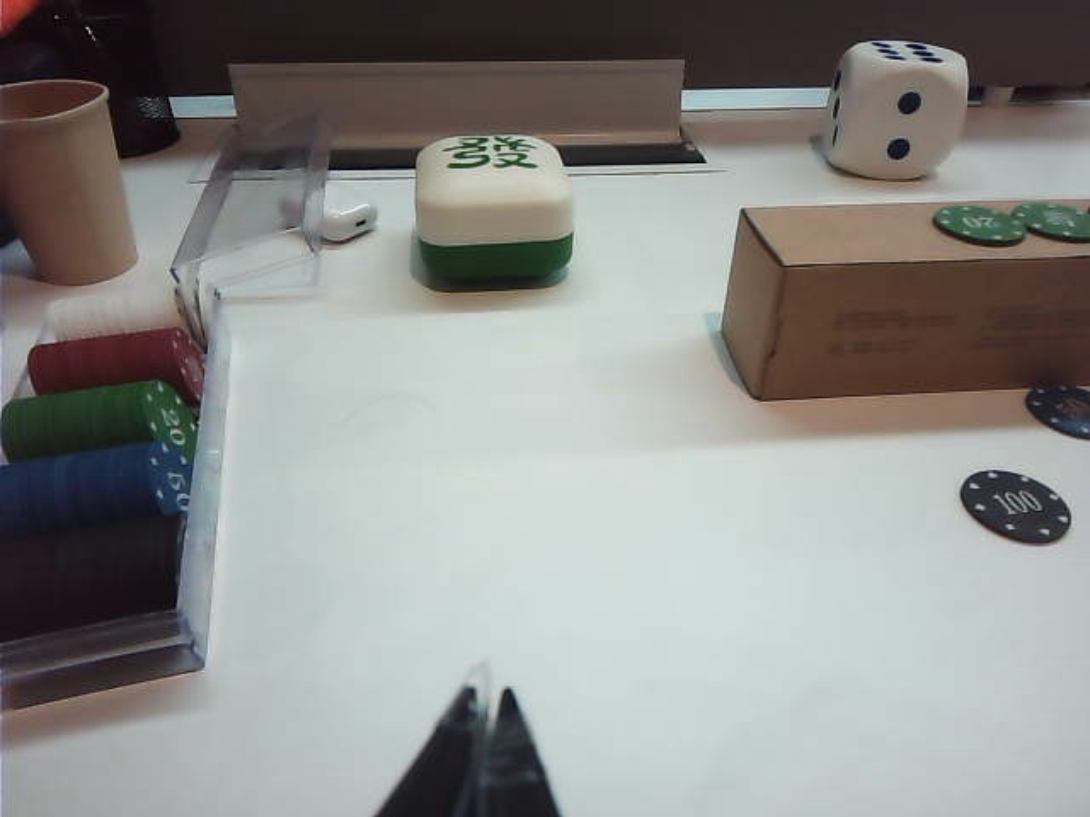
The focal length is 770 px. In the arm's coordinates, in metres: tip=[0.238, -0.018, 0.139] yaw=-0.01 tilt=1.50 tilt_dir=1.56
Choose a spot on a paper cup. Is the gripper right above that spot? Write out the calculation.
Paper cup: at (67, 179)
Going straight down, the gripper lands: below the image
Gap right in the image: about -0.250 m
Gap up in the image: about 0.344 m
Image right, in the arm's axes = (cos(yaw), sin(yaw)) = (cos(-0.01), sin(-0.01)) = (1.000, -0.010)
Image up, in the arm's axes = (-sin(yaw), cos(yaw)) = (0.010, 1.000)
Move = gap right * image right + gap up * image up = -0.250 * (1.000, -0.010) + 0.344 * (0.010, 1.000) = (-0.247, 0.346) m
New position = tip + move = (0.238, -0.018) + (-0.247, 0.346) = (-0.009, 0.328) m
Length of the move = sqrt((-0.247)^2 + 0.346^2) = 0.425 m
Lined up (within 0.02 m)? 0.425 >= 0.02, so no
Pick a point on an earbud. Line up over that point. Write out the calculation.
Earbud: at (349, 220)
Going straight down, the gripper lands: below the image
Gap right in the image: about -0.125 m
Gap up in the image: about 0.407 m
Image right, in the arm's axes = (cos(yaw), sin(yaw)) = (cos(-0.01), sin(-0.01)) = (1.000, -0.010)
Image up, in the arm's axes = (-sin(yaw), cos(yaw)) = (0.010, 1.000)
Move = gap right * image right + gap up * image up = -0.125 * (1.000, -0.010) + 0.407 * (0.010, 1.000) = (-0.121, 0.408) m
New position = tip + move = (0.238, -0.018) + (-0.121, 0.408) = (0.117, 0.390) m
Length of the move = sqrt((-0.121)^2 + 0.408^2) = 0.426 m
Lined up to begin with (within 0.02 m)? 0.426 >= 0.02, so no
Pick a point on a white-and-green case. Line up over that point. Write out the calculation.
White-and-green case: at (496, 211)
Going straight down, the gripper lands: below the image
Gap right in the image: about -0.027 m
Gap up in the image: about 0.340 m
Image right, in the arm's axes = (cos(yaw), sin(yaw)) = (cos(-0.01), sin(-0.01)) = (1.000, -0.010)
Image up, in the arm's axes = (-sin(yaw), cos(yaw)) = (0.010, 1.000)
Move = gap right * image right + gap up * image up = -0.027 * (1.000, -0.010) + 0.340 * (0.010, 1.000) = (-0.024, 0.340) m
New position = tip + move = (0.238, -0.018) + (-0.024, 0.340) = (0.214, 0.322) m
Length of the move = sqrt((-0.024)^2 + 0.340^2) = 0.341 m
Lined up to begin with (within 0.02 m)? 0.341 >= 0.02, so no
